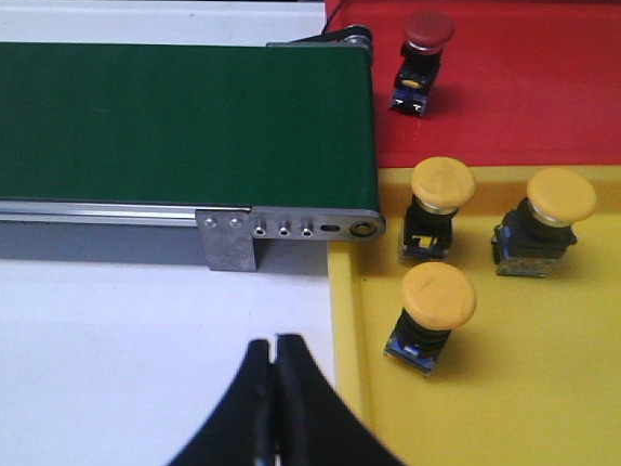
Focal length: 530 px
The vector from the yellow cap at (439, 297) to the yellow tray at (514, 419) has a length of 3.9 inches.
